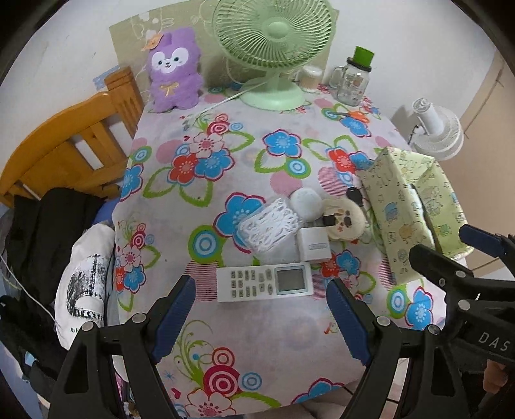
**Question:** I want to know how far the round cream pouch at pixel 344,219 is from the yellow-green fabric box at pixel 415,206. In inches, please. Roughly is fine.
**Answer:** 5

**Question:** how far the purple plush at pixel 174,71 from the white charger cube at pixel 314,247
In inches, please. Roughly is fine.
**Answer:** 18

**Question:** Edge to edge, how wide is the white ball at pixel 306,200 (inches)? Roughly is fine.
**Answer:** 2

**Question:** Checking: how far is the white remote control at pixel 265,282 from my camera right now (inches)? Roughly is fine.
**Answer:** 9

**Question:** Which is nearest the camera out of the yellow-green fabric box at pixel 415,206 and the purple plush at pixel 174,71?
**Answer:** yellow-green fabric box

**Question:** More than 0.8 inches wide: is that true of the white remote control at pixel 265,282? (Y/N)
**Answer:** Y

